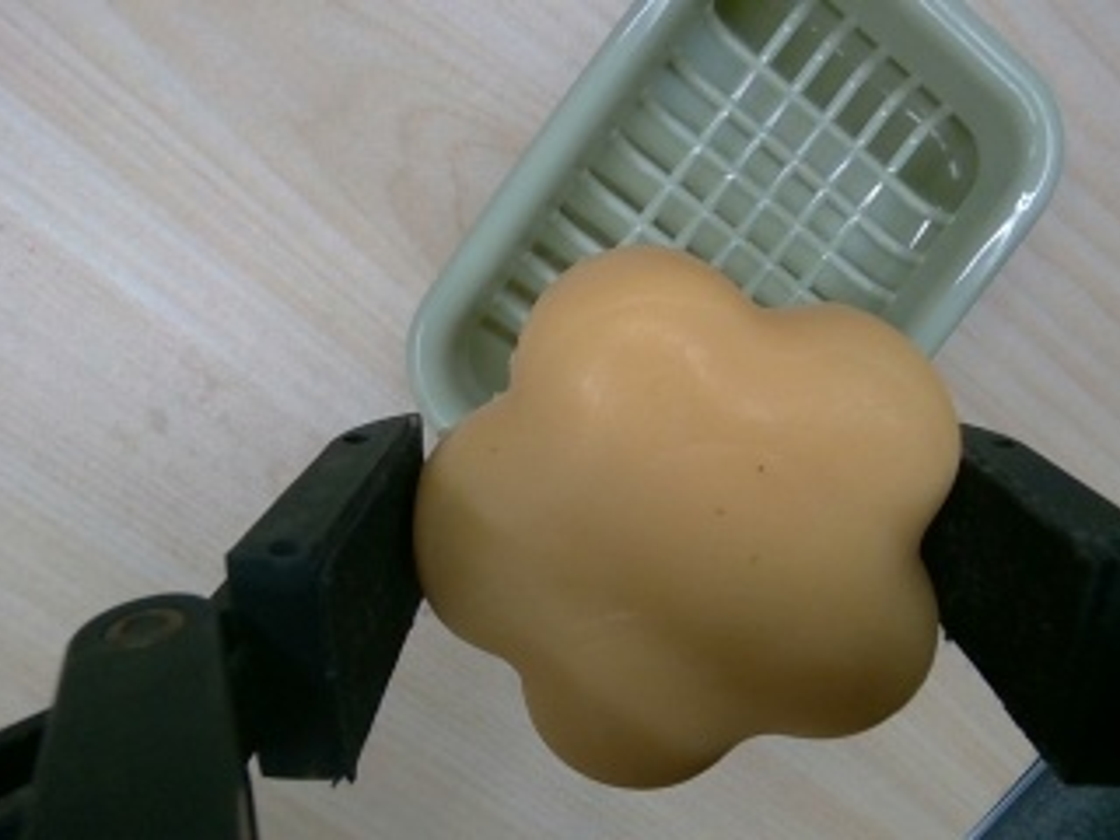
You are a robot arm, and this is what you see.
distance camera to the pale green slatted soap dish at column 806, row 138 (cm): 16.1
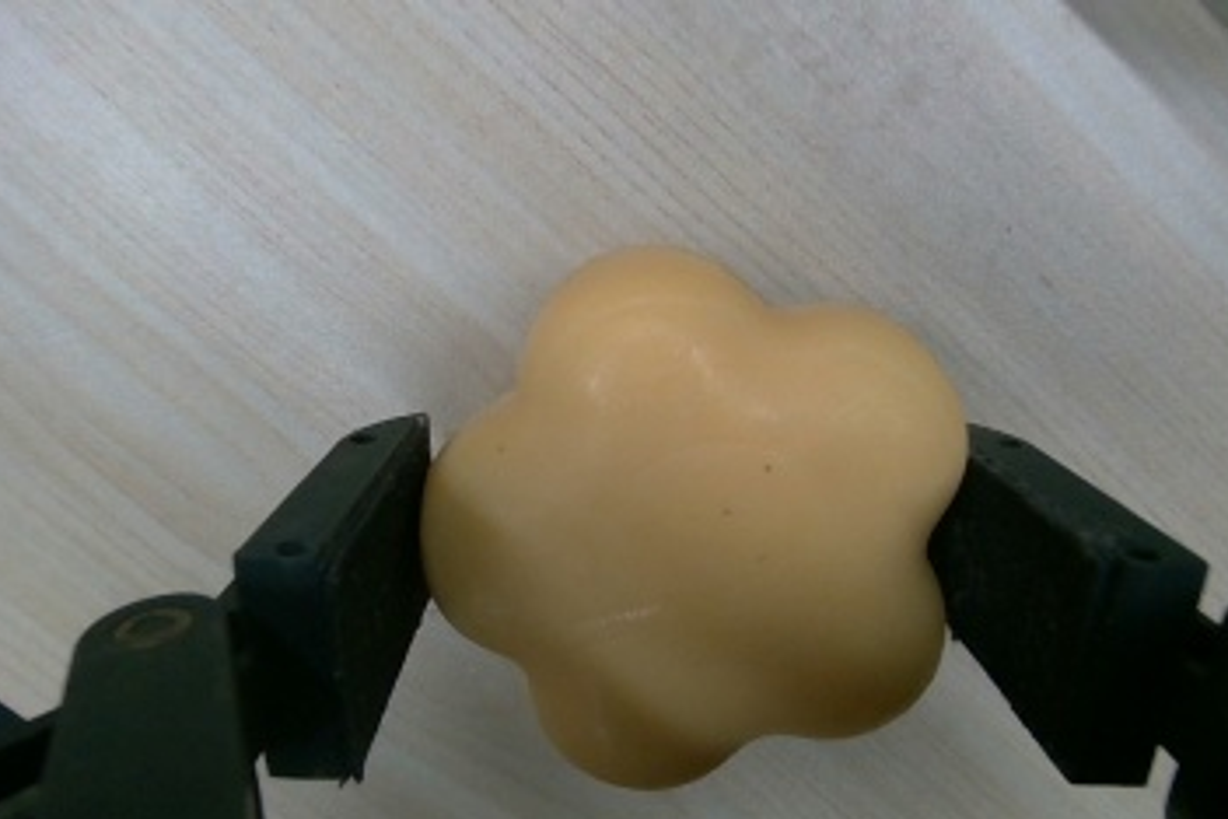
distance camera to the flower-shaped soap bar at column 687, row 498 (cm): 6.9
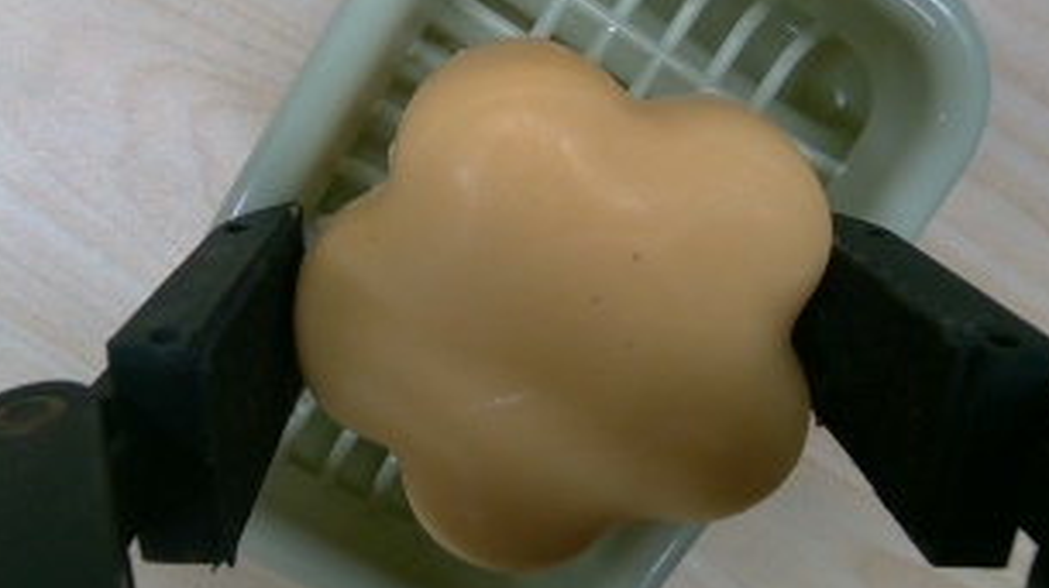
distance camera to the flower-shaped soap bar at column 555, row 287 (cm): 6.9
